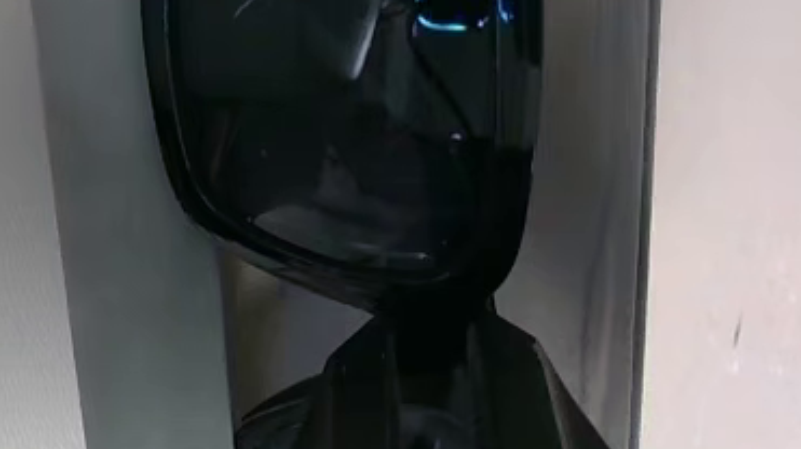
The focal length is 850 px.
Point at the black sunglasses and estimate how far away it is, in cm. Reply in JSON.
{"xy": [348, 106], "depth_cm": 11.6}
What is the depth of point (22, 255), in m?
0.145
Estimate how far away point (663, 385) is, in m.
0.211
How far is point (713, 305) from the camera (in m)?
0.211
